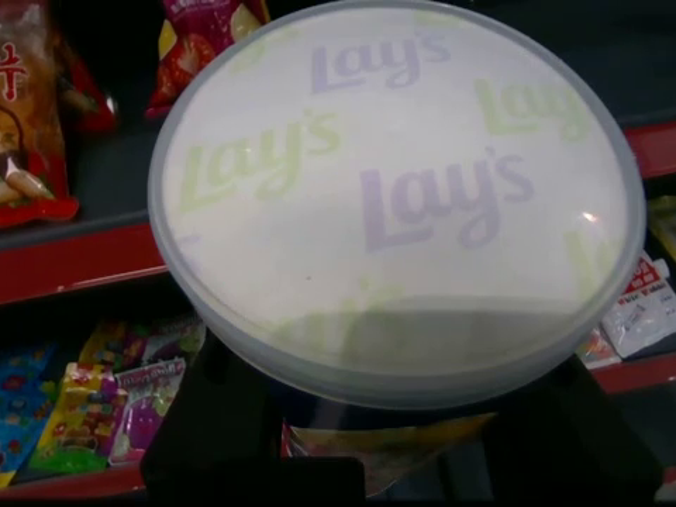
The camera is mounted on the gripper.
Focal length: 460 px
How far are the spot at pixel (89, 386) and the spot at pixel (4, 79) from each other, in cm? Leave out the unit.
50.5
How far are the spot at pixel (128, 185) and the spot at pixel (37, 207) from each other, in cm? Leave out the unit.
6.9
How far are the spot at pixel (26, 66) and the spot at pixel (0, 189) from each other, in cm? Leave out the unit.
11.1
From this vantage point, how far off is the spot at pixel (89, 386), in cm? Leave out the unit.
71.6
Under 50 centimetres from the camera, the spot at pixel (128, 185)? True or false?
True.
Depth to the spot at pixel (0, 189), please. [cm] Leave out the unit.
35.3
